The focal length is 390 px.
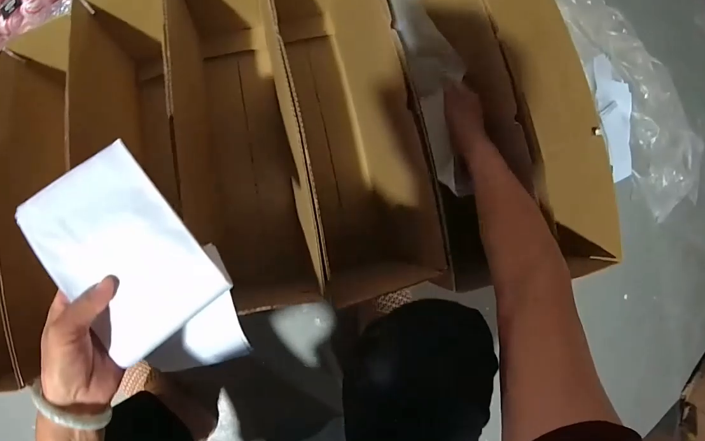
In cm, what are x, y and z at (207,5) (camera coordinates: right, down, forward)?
(-25.8, -42.5, 63.6)

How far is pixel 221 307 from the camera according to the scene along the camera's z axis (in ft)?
1.303

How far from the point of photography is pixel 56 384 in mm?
202

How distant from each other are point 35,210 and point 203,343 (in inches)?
9.41

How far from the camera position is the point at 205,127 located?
2.232ft

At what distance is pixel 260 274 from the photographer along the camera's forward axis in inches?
27.11

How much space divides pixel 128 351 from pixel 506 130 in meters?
0.501

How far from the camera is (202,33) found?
2.142ft

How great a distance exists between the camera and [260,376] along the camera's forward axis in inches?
27.21

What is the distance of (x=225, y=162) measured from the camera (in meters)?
0.693

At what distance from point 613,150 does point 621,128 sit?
3.19 inches

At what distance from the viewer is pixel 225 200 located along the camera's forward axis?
2.259 ft

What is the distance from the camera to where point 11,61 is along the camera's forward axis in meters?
0.425

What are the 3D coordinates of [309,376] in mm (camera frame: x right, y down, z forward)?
(-74, 290, 685)

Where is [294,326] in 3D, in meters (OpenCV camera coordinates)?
(-0.104, 0.196, 0.698)
